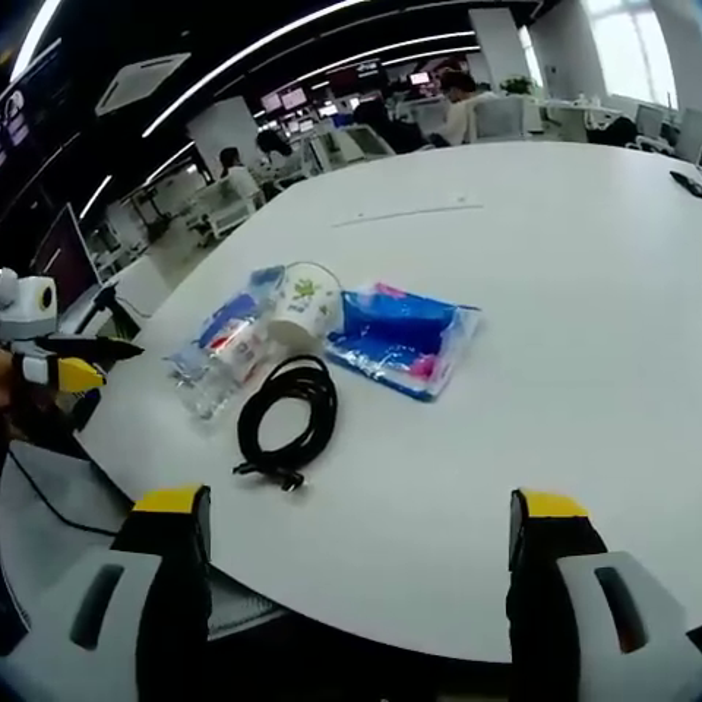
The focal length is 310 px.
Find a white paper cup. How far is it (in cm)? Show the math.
Pixel: (307, 300)
Opposite edges: (275, 300), (339, 315)
Size in pixels = √((339 - 275)² + (315 - 300)²) = 66 px
Physical size ≈ 7.1 cm
Distance = focal length × physical size / size in pixels = 310 × 7.1 / 66 = 33.3 cm
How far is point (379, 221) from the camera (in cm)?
52.4
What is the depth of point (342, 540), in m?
0.186
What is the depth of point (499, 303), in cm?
28.7
